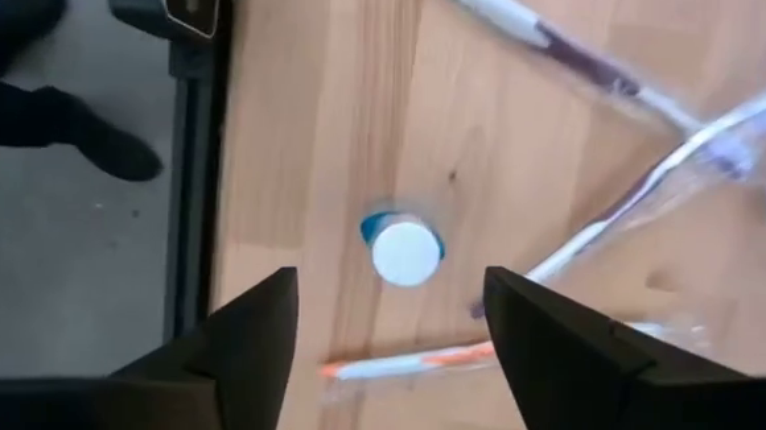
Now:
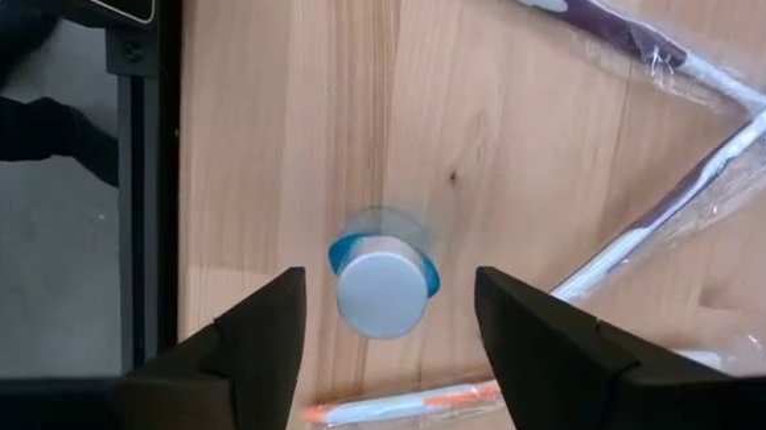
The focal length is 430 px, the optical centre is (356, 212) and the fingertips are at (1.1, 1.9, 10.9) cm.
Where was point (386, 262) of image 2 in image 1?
[410, 231]
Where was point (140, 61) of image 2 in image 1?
[199, 68]
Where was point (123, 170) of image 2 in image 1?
[172, 160]
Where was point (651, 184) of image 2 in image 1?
[610, 186]
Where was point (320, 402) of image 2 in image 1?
[333, 361]
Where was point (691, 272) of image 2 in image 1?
[639, 258]
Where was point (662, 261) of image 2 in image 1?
[617, 248]
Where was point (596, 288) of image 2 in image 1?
[565, 268]
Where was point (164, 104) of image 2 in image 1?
[213, 105]
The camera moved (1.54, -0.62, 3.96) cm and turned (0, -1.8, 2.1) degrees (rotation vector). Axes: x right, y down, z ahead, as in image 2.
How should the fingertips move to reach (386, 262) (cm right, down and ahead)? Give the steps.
Same point in image 1: (410, 231)
Lens distortion: small
Without the rotation = (410, 231) rotated by (0, 1.8, -2.1) degrees = (424, 229)
Parallax in x = 424 - 386 = 38 px
Pixels from centre = 424 - 356 = 68 px
Depth = (focal length · move right - pixels from centre · move ahead) / parallax = (430 · 1.54 - 68 · 3.96) / 38 = (662.2 - 269.28) / 38 = 392.92 / 38 = 10.3 cm
Right of the camera = (x - centre x) · depth / focal length = (386 - 356) · 10.3 / 430 = 0.7 cm
Down from the camera = (y - centre y) · depth / focal length = (262 - 212) · 10.3 / 430 = 1.2 cm
Offset = (right, down, depth) - fingertips = (0.7, 1.2, 10.3) - (1.1, 1.9, 10.9) = (-0.4, -0.7, -0.6) cm
If I closed now, would that point be between the fingertips? yes
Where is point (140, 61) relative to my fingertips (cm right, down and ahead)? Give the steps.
Same point in image 1: (199, 68)
Lens distortion: small
Without the rotation = (199, 68) rotated by (0, 1.8, -2.1) degrees = (209, 75)
Parallax in x = 209 - 140 = 69 px
Pixels from centre = 209 - 356 = -147 px
Depth = (focal length · move right - pixels from centre · move ahead) / parallax = (430 · 1.54 - (-147) · 3.96) / 69 = (662.2 - (-582.12)) / 69 = 1244.32 / 69 = 18.0 cm
Right of the camera = (x - centre x) · depth / focal length = (140 - 356) · 18.0 / 430 = -9.0 cm
Down from the camera = (y - centre y) · depth / focal length = (61 - 212) · 18.0 / 430 = -6.3 cm
Offset = (right, down, depth) - fingertips = (-9.0, -6.3, 18.0) - (1.1, 1.9, 10.9) = (-10.1, -8.2, 7.1) cm
If I closed now, would that point be between the fingertips? no
